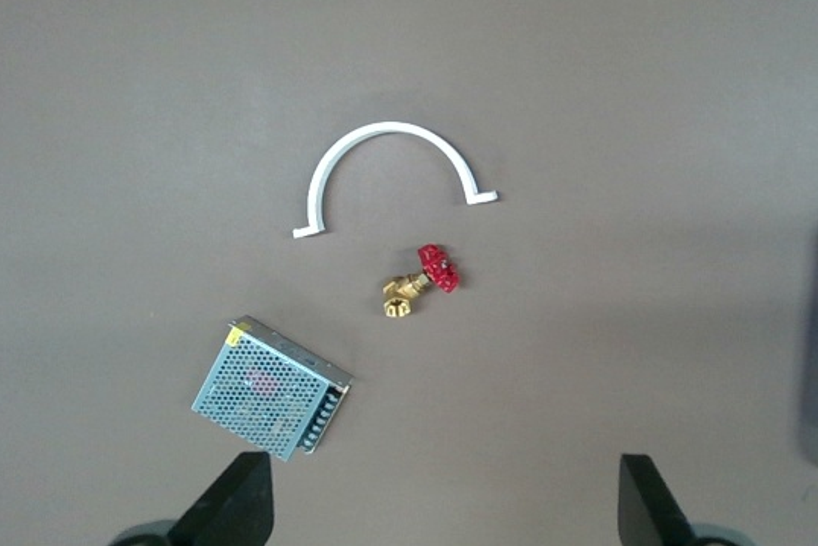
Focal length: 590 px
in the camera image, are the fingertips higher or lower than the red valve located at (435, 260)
lower
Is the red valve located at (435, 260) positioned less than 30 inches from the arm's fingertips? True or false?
true
